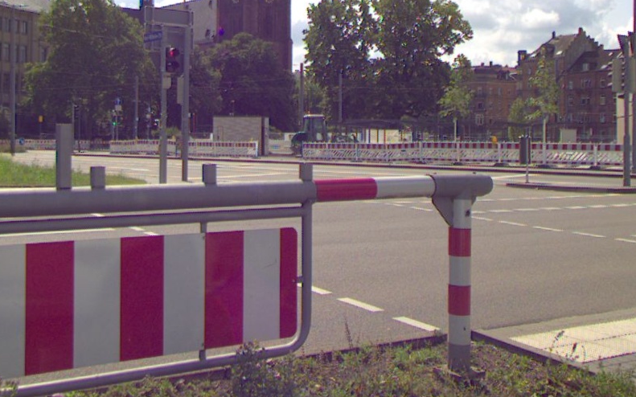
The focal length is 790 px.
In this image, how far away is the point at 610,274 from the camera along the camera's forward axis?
8307 mm

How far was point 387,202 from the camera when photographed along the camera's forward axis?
14.6 m

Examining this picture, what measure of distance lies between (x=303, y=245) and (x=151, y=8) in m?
16.6

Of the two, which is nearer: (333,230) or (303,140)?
(333,230)

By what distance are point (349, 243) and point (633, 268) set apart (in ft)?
9.78

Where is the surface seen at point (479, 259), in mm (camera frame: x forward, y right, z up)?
(8865, 1706, -608)

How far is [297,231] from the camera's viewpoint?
10.4 metres

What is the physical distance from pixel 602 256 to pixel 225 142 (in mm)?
44201

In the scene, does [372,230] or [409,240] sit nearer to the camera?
[409,240]

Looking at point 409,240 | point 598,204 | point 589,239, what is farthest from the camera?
point 598,204

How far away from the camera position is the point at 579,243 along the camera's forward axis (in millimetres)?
10390

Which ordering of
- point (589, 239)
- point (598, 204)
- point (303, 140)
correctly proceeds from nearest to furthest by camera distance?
1. point (589, 239)
2. point (598, 204)
3. point (303, 140)

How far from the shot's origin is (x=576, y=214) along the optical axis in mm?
13555

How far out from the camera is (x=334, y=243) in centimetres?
947

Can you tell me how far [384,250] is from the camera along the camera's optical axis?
9104mm

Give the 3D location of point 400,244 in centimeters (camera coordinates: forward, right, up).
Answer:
(944, 92, -49)

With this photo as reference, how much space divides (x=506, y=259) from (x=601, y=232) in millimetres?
3082

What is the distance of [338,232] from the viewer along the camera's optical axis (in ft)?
33.8

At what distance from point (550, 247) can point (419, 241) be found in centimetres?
152

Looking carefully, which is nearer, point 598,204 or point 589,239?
point 589,239

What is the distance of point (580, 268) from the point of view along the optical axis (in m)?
8.47

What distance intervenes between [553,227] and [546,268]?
3527mm

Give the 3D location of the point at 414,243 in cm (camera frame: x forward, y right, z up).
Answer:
(974, 112, -50)
